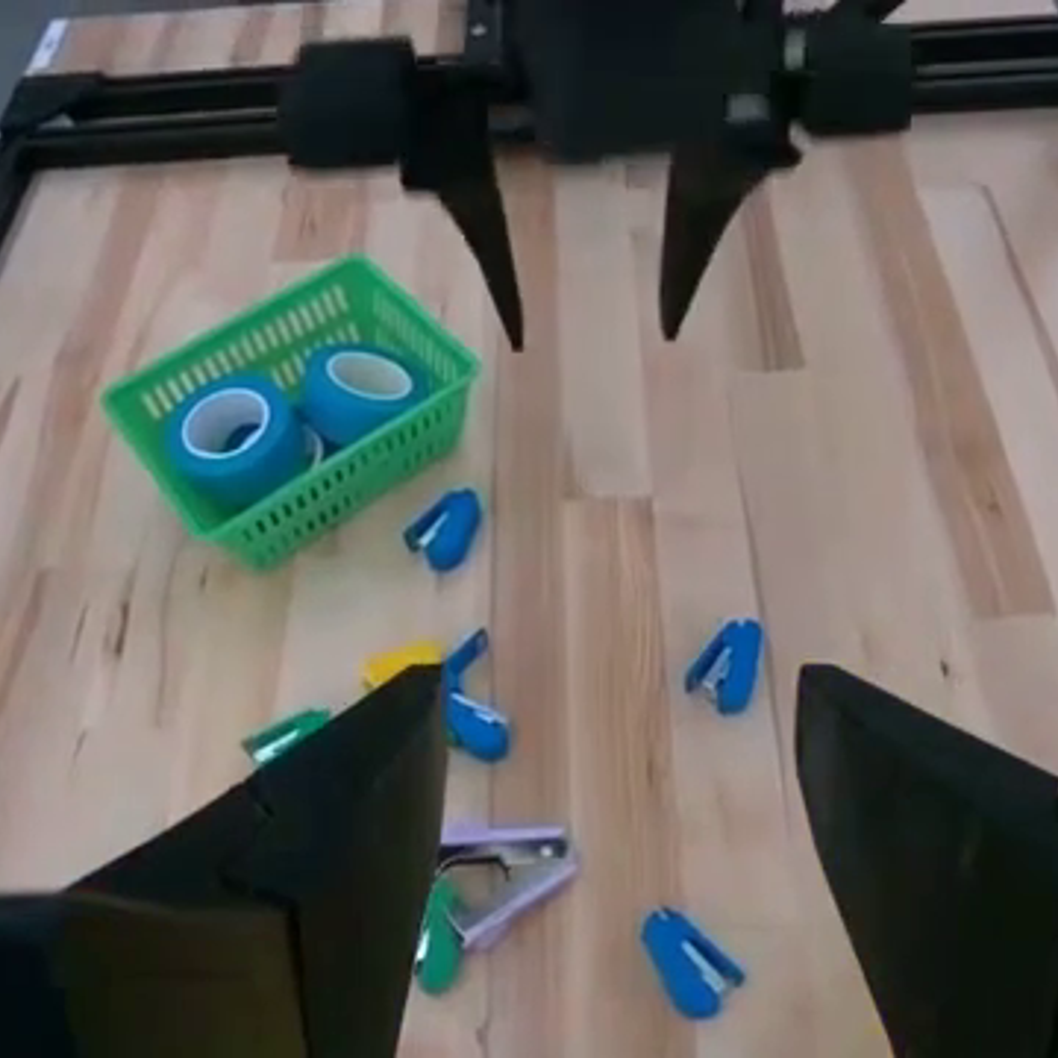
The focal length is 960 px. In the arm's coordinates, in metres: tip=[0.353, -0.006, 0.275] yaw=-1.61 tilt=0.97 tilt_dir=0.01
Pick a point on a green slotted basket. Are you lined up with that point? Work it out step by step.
Green slotted basket: at (342, 307)
Spot straight below the gripper: (636, 1047)
Gap right in the image ≈ -0.136 m
Gap up in the image ≈ 0.345 m
Image right, in the arm's axes = (cos(yaw), sin(yaw)) = (cos(-1.61), sin(-1.61)) = (-0.039, -0.999)
Image up, in the arm's axes = (-sin(yaw), cos(yaw)) = (0.999, -0.039)
Move = gap right · image right + gap up · image up = -0.136 · (-0.039, -0.999) + 0.345 · (0.999, -0.039) = (0.350, 0.122) m
Target = tip + move = (0.353, -0.006) + (0.350, 0.122) = (0.703, 0.116) m
Distance to move = √(0.350² + 0.122²) = 0.371 m
Lined up (within 0.02 m)? 0.371 ≥ 0.02, so no
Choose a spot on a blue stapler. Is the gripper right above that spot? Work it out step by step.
Blue stapler: at (721, 674)
Spot straight below the gripper: (636, 1047)
Gap right in the image ≈ 0.044 m
Gap up in the image ≈ 0.139 m
Image right, in the arm's axes = (cos(yaw), sin(yaw)) = (cos(-1.61), sin(-1.61)) = (-0.039, -0.999)
Image up, in the arm's axes = (-sin(yaw), cos(yaw)) = (0.999, -0.039)
Move = gap right · image right + gap up · image up = 0.044 · (-0.039, -0.999) + 0.139 · (0.999, -0.039) = (0.137, -0.049) m
Target = tip + move = (0.353, -0.006) + (0.137, -0.049) = (0.490, -0.055) m
Distance to move = √(0.137² + (-0.049)²) = 0.145 m
Lined up (within 0.02 m)? 0.145 ≥ 0.02, so no
